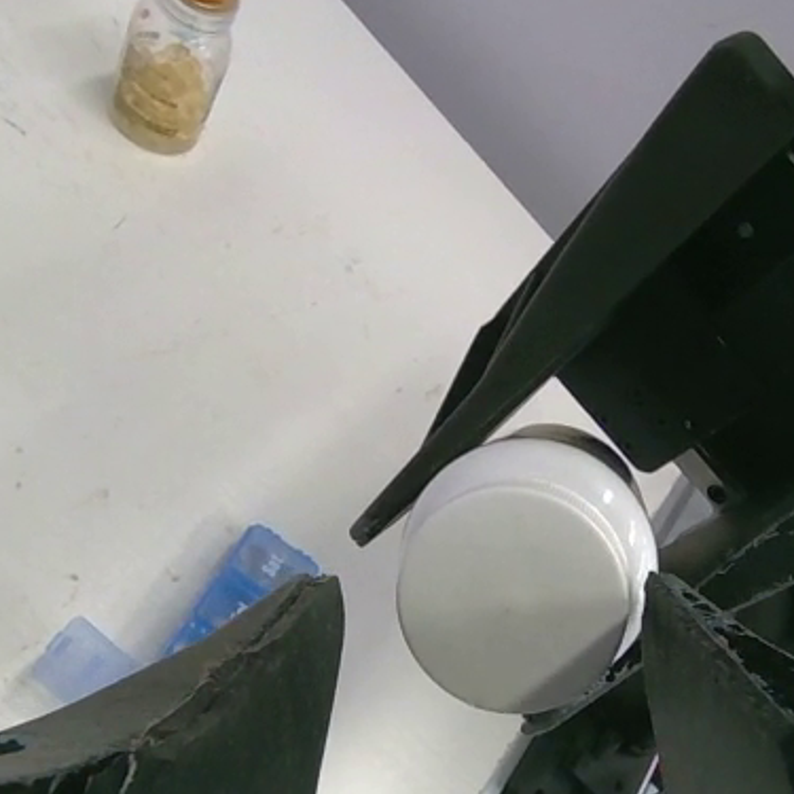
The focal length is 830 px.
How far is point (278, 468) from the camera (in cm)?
43.4
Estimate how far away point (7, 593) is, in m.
0.342
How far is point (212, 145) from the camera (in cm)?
49.2
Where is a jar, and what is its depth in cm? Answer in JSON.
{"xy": [178, 41], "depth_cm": 41.5}
